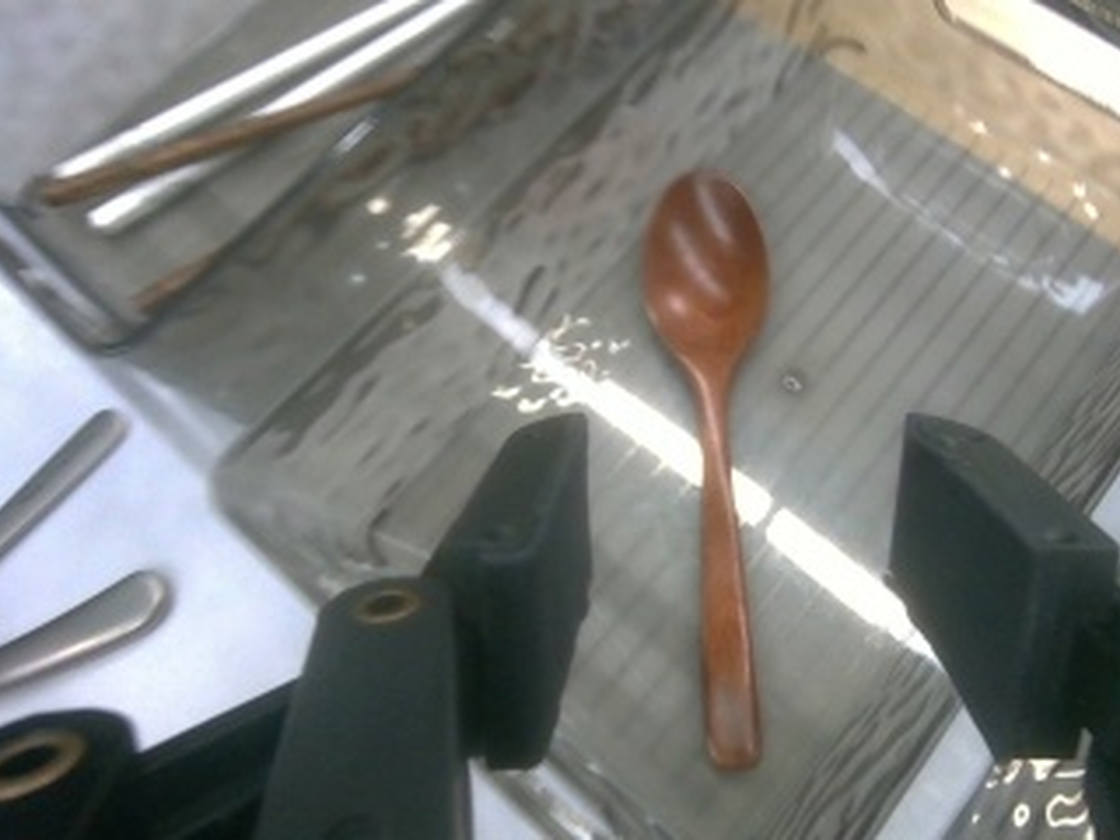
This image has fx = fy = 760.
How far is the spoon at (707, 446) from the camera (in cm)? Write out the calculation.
Real size ~ 16.6 cm
Edges: (707, 173), (707, 715)
Size in pixels = 715 - 173 = 542 px
Distance = focal length * real size / size in pixels = 760 * 16.6 / 542 = 23.3 cm
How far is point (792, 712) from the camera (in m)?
0.22
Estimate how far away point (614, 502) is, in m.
0.24
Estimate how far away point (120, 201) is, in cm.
26.9
